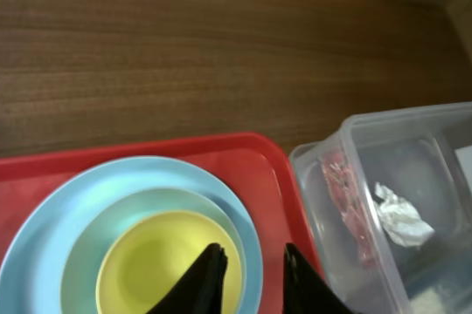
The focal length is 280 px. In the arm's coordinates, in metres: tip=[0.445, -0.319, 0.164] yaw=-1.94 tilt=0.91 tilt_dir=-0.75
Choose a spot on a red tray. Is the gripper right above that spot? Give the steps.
Red tray: pixel (239, 156)
Where the gripper would land: (168, 261)
Gap right in the picture ≈ 0.060 m
Gap up in the picture ≈ 0.104 m
Picture right, in the arm's axes = (cos(yaw), sin(yaw)) = (cos(-1.94), sin(-1.94)) = (-0.361, -0.933)
Picture up, in the arm's axes = (-sin(yaw), cos(yaw)) = (0.933, -0.361)
Move = gap right * picture right + gap up * picture up = 0.060 * (-0.361, -0.933) + 0.104 * (0.933, -0.361) = (0.075, -0.094) m
Target = tip + move = (0.445, -0.319) + (0.075, -0.094) = (0.520, -0.413) m
Length of the move = sqrt(0.075^2 + (-0.094)^2) = 0.120 m
Lined up (within 0.02 m)? 0.120 >= 0.02, so no
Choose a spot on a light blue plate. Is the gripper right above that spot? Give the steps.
Light blue plate: pixel (30, 276)
Where the gripper would land: (168, 261)
Gap right in the picture ≈ -0.091 m
Gap up in the picture ≈ -0.011 m
Picture right, in the arm's axes = (cos(yaw), sin(yaw)) = (cos(-1.94), sin(-1.94)) = (-0.361, -0.933)
Picture up, in the arm's axes = (-sin(yaw), cos(yaw)) = (0.933, -0.361)
Move = gap right * picture right + gap up * picture up = -0.091 * (-0.361, -0.933) + (-0.011) * (0.933, -0.361) = (0.023, 0.089) m
Target = tip + move = (0.445, -0.319) + (0.023, 0.089) = (0.468, -0.230) m
Length of the move = sqrt(0.023^2 + 0.089^2) = 0.092 m
Lined up (within 0.02 m)? 0.092 >= 0.02, so no
